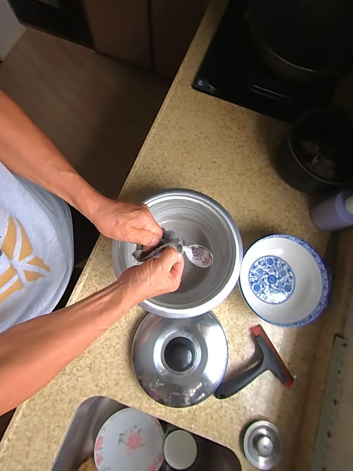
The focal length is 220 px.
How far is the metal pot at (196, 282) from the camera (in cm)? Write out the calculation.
Opposite edges: (111, 253), (242, 253)
Real span ≈ 29.5 cm
Apparent span = 242 - 111 = 131 px
Distance from the camera = focal length · real span / apparent span = 220 · 29.5 / 131 = 49.5 cm
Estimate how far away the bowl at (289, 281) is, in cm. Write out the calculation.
Opposite edges: (284, 234), (284, 327)
Real span ≈ 22.1 cm
Apparent span = 327 - 234 = 93 px
Distance from the camera = focal length · real span / apparent span = 220 · 22.1 / 93 = 52.3 cm
